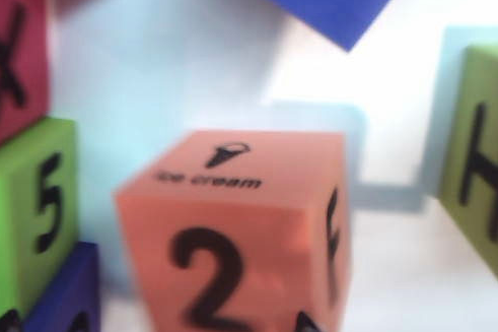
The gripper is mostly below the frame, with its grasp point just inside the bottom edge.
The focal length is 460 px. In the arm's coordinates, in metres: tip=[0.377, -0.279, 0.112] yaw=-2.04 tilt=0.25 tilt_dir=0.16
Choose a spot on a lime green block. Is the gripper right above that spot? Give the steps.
Lime green block: pixel (479, 179)
Going straight down, the gripper lands at: (176, 270)
Offset right in the image ≈ 0.076 m
Offset up in the image ≈ 0.022 m
Image right, in the arm's axes = (cos(yaw), sin(yaw)) = (cos(-2.04), sin(-2.04)) = (-0.452, -0.892)
Image up, in the arm's axes = (-sin(yaw), cos(yaw)) = (0.892, -0.452)
Move = offset right × image right + offset up × image up = 0.076 × (-0.452, -0.892) + 0.022 × (0.892, -0.452) = (-0.015, -0.078) m
New position = tip + move = (0.377, -0.279) + (-0.015, -0.078) = (0.362, -0.357) m
Length of the move = √((-0.015)² + (-0.078)²) = 0.079 m
Lined up (within 0.02 m)? 0.079 ≥ 0.02, so no
